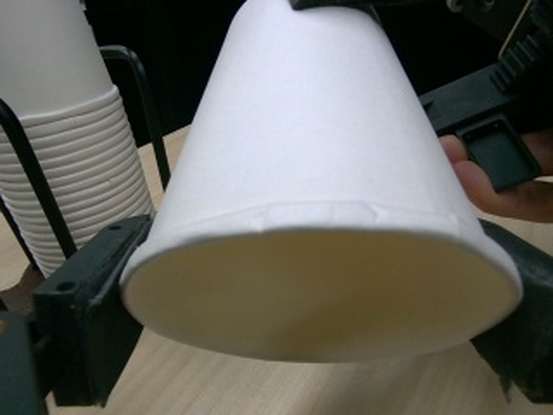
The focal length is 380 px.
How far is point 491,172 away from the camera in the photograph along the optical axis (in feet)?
0.438

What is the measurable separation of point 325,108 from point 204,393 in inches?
5.68

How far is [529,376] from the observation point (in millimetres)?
65

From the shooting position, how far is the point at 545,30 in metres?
0.125

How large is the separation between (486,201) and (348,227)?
0.112 metres

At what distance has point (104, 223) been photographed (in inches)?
7.76

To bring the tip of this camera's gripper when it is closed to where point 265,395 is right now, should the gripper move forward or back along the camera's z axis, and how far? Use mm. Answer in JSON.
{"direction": "forward", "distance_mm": 45}

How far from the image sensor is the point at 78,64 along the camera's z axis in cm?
17.1

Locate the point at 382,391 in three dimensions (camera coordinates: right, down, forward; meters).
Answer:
(0.044, 0.077, 0.156)

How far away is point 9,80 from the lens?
15.7 cm

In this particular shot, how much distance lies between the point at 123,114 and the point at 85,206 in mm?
53

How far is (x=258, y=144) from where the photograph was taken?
0.058 m

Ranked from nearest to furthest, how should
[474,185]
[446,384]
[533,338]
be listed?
[533,338] → [474,185] → [446,384]

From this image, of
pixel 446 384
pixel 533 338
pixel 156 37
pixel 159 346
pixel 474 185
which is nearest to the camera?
pixel 533 338

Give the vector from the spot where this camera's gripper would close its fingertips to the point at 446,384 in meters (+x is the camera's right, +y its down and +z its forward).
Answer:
(0.064, 0.066, 0.043)

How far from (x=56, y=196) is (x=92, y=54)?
71 mm

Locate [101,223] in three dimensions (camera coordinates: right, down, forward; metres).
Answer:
(-0.093, 0.009, 0.196)

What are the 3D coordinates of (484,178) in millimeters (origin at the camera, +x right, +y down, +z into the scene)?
(74, -10, 134)

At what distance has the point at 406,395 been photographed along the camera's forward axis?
15.4 cm

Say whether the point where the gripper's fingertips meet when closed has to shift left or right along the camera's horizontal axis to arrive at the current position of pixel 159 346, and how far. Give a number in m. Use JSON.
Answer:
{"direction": "left", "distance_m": 0.065}

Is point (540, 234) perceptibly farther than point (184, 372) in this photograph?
Yes

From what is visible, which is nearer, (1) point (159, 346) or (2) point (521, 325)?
(2) point (521, 325)

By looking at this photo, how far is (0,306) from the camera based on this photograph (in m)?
0.159

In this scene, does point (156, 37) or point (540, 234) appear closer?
point (540, 234)

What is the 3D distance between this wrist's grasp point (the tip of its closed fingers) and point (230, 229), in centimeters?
6.6

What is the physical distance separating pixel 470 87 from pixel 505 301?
0.369ft

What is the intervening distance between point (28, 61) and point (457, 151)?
0.180m
